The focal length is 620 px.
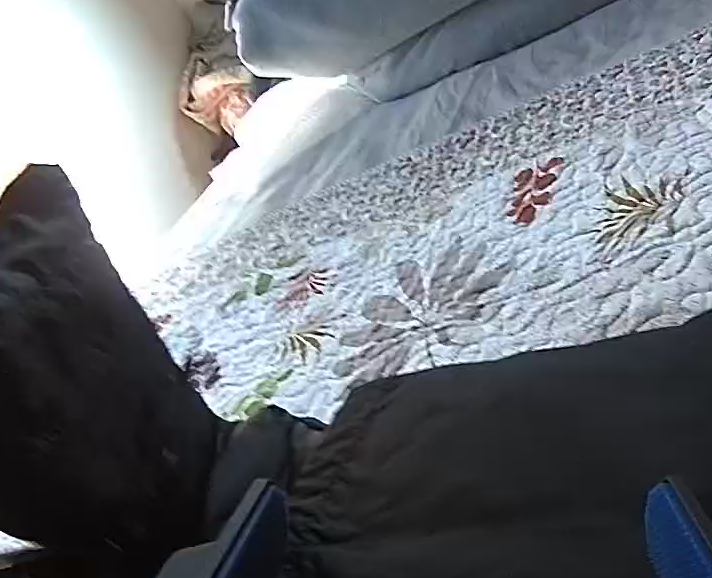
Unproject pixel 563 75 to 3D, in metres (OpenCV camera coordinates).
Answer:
(0.250, -0.271, 0.703)

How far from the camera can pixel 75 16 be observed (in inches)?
73.06

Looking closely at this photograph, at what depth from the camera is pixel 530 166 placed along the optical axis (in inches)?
21.56

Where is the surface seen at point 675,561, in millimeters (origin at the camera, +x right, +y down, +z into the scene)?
(54, 48, 89)

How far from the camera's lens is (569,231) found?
0.419 meters

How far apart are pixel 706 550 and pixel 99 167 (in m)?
2.037

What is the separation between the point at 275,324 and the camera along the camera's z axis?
0.624 m

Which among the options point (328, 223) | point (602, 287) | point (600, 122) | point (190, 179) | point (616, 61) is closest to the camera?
point (602, 287)

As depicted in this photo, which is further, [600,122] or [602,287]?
[600,122]

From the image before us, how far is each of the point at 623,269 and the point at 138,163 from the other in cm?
192.7

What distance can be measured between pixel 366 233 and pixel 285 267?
0.117 m

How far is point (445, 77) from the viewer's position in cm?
98.9

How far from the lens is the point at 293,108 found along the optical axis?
52.25 inches

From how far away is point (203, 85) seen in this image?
2.066 m

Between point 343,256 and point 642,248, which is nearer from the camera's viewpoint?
point 642,248

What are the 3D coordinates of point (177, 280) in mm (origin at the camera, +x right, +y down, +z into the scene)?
(-299, -16, 994)

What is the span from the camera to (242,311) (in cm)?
70.5

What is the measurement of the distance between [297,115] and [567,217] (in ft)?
3.196

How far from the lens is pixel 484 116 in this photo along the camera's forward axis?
759 millimetres

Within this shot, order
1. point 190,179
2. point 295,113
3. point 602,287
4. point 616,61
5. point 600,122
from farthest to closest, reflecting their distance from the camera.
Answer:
point 190,179 > point 295,113 > point 616,61 > point 600,122 > point 602,287

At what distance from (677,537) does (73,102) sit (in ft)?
6.890

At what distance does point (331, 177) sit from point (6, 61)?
1.398 m

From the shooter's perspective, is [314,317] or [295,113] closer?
[314,317]
